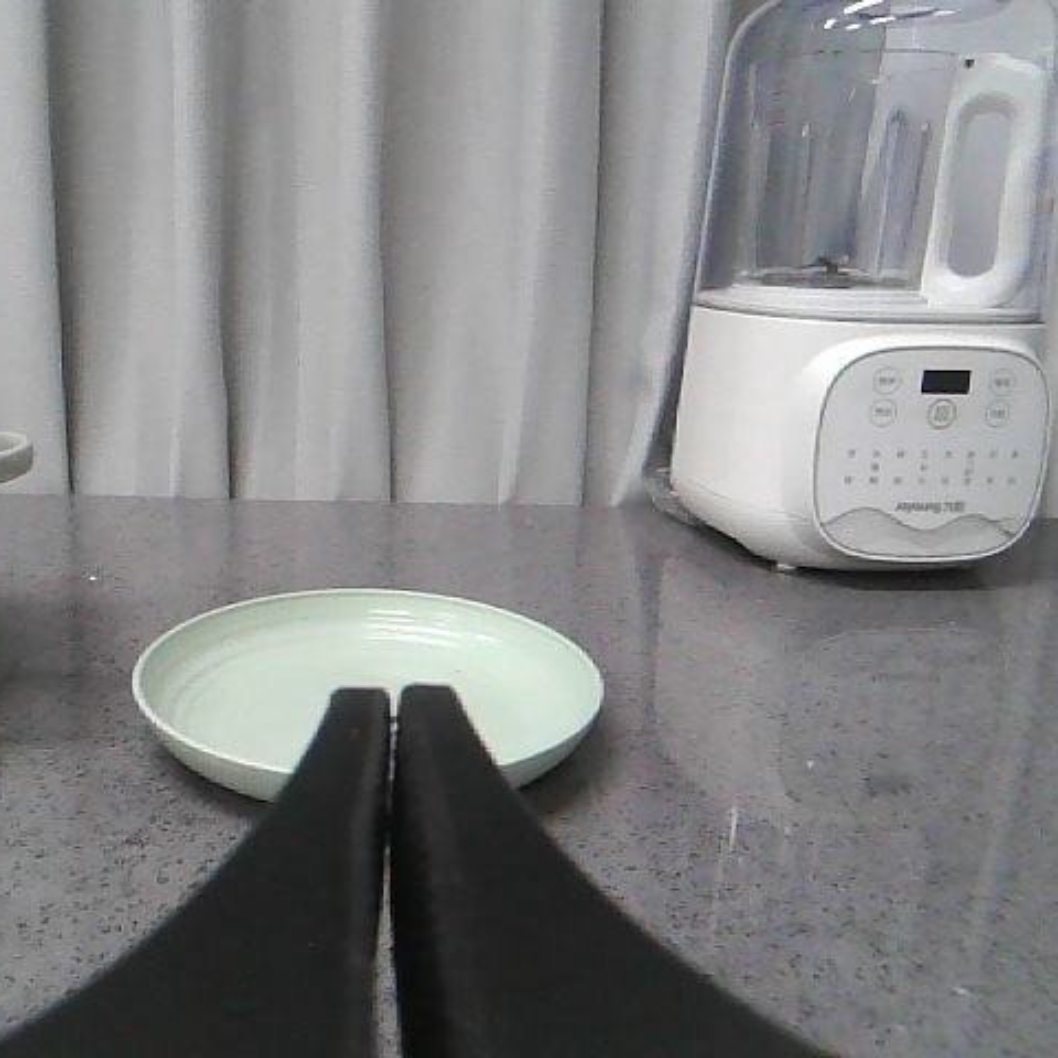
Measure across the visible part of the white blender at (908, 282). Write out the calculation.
True size ≈ 22.8 cm
Endpoints: (699, 270), (1044, 290)
Size in the image = √((1044 − 699)² + (290 − 270)²) = 346 px
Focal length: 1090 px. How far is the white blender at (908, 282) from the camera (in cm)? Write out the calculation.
Distance = focal length × true size ÷ size in the image = 1090 × 22.8 ÷ 346 = 71.8 cm
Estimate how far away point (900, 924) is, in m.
0.359
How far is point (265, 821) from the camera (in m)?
0.087
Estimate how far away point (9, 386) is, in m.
0.834
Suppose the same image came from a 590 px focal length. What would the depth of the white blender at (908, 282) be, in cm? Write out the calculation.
Distance = focal length × true size ÷ size in the image = 590 × 22.8 ÷ 346 = 38.9 cm
